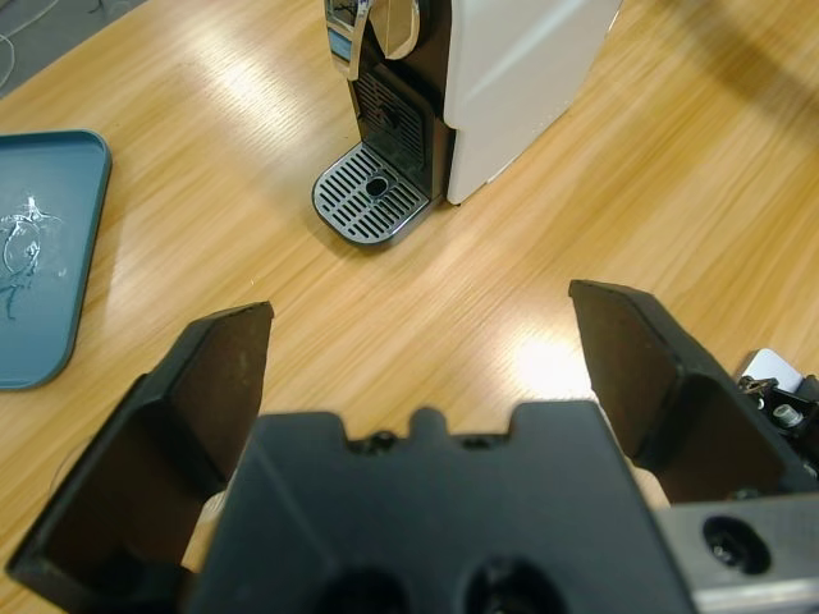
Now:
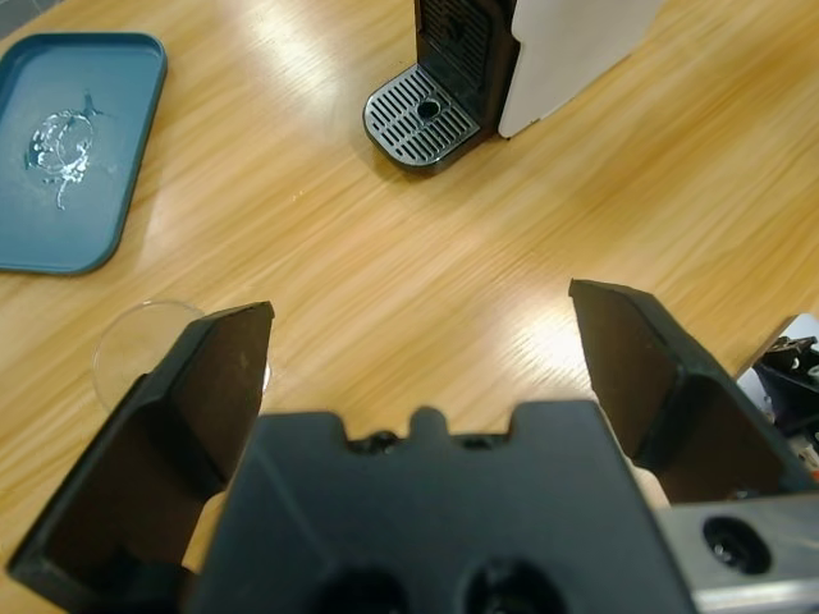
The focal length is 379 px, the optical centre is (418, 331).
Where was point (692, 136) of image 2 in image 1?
[636, 182]
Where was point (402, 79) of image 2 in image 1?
[348, 159]
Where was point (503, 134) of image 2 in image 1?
[452, 202]
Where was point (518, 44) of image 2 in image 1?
[453, 130]
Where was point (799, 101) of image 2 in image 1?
[737, 133]
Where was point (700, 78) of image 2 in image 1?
[638, 124]
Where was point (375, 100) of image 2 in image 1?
[323, 182]
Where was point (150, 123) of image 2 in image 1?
[98, 221]
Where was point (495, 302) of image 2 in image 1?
[463, 369]
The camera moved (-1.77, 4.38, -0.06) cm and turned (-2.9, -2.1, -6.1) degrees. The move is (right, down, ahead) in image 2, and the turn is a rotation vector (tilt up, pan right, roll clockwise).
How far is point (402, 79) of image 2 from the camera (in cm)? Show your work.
Match in image 1: (348, 159)
Lens distortion: small
Without the rotation = (348, 159) rotated by (2.9, 2.1, 6.1) degrees = (381, 130)
Parallax in y = 130 - 79 = 51 px
Pixels from centre = 130 - 331 = -201 px
Depth = (focal length · move down - pixels from centre · move ahead) / parallax = (379 · 4.38 - (-201) · (-0.06)) / 51 = (1660.02 - 12.06) / 51 = 1647.96 / 51 = 32.3 cm
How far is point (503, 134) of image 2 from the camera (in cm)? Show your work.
Match in image 1: (452, 202)
Lens distortion: small
Without the rotation = (452, 202) rotated by (2.9, 2.1, 6.1) degrees = (482, 185)
Parallax in y = 185 - 134 = 51 px
Pixels from centre = 185 - 331 = -146 px
Depth = (focal length · move down - pixels from centre · move ahead) / parallax = (379 · 4.38 - (-146) · (-0.06)) / 51 = (1660.02 - 8.76) / 51 = 1651.26 / 51 = 32.4 cm
